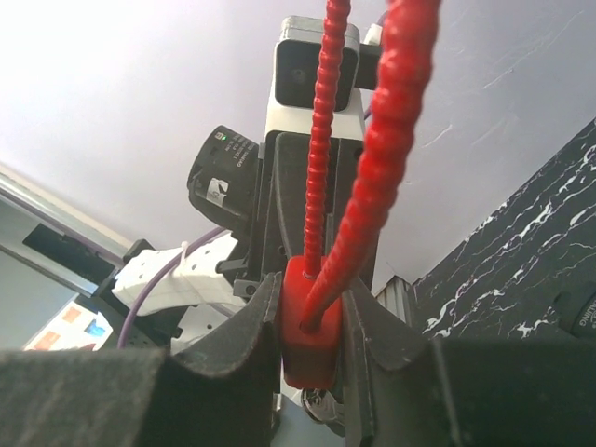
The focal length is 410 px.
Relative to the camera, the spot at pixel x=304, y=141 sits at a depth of 0.207 m.
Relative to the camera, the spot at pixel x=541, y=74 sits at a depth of 0.602 m.
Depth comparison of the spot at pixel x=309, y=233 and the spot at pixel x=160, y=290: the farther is the spot at pixel x=160, y=290.
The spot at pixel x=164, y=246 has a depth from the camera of 0.854 m.
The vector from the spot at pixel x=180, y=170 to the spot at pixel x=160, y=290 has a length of 0.378 m.
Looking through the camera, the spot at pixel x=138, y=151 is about 0.756 m away.
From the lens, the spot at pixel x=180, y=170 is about 0.761 m away.
